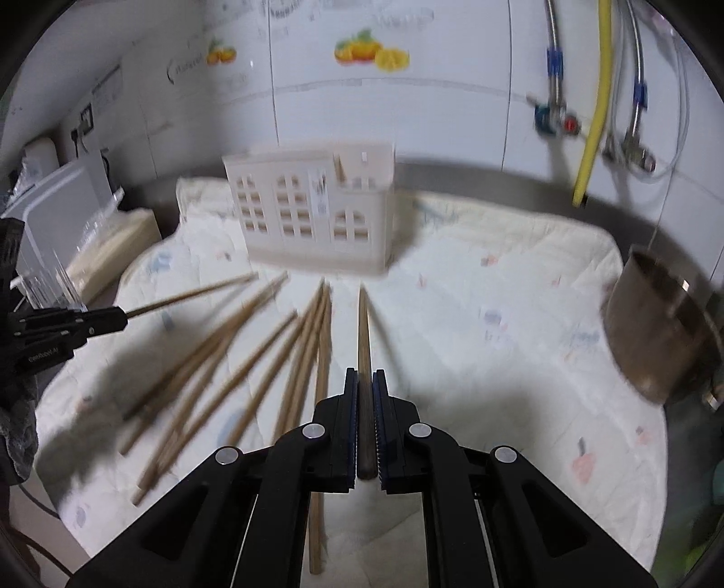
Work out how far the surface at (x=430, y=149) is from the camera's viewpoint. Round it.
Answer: It's roughly 33cm from the lens.
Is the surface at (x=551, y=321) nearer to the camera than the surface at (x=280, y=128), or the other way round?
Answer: The surface at (x=551, y=321), it seems.
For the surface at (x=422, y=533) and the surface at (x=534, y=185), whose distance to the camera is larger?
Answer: The surface at (x=534, y=185), by depth.
